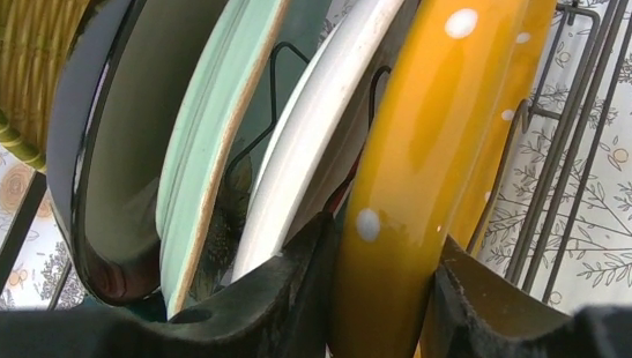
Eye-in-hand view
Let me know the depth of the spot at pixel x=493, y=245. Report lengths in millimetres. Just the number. 270
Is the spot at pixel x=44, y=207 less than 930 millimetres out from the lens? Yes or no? yes
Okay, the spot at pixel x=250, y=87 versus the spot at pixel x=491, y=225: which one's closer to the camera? spot at pixel x=250, y=87
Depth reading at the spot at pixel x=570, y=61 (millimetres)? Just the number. 268
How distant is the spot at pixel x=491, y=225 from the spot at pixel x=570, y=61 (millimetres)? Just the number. 105
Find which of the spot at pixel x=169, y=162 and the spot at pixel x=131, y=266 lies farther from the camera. spot at pixel x=131, y=266
